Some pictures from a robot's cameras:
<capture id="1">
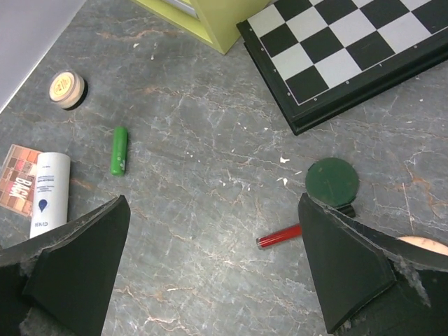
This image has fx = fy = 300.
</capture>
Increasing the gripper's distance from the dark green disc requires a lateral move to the left.
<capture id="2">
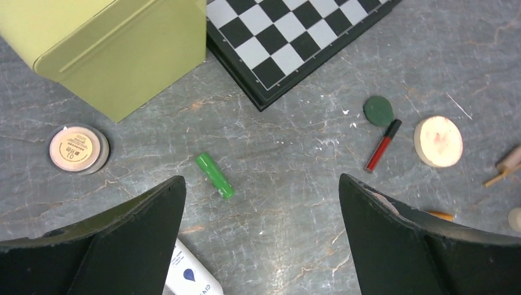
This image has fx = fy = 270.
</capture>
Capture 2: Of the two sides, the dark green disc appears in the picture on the right.
